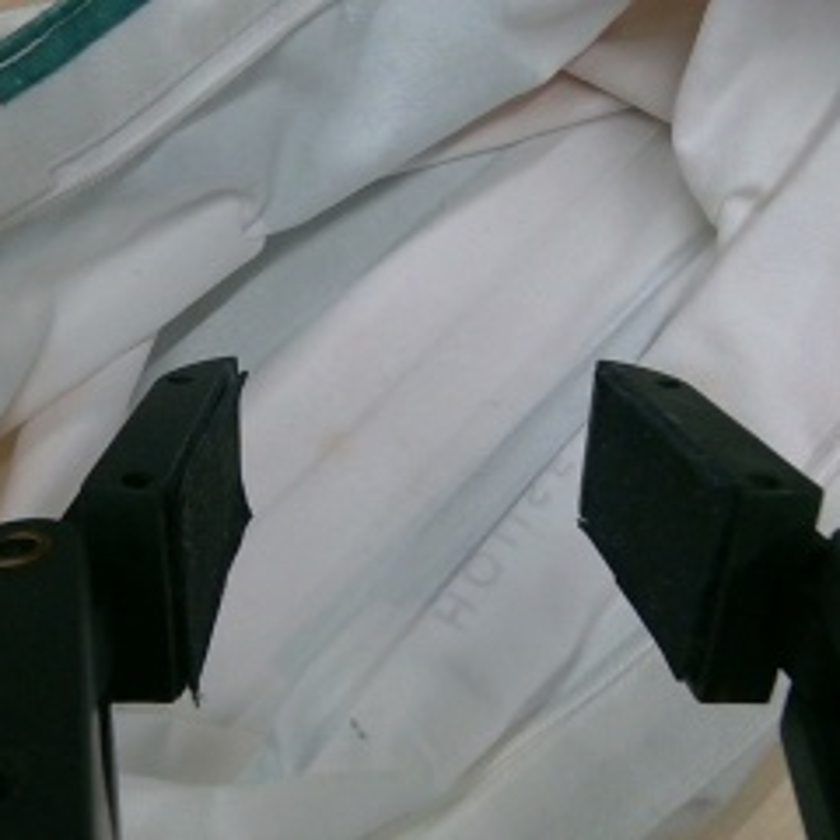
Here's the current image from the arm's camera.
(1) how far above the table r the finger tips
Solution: 100mm
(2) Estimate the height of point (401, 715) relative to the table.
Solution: 26mm
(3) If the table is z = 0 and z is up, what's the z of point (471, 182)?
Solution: 0mm
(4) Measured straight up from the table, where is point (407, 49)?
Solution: 45mm
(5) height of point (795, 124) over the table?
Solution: 33mm
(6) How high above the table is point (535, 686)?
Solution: 25mm
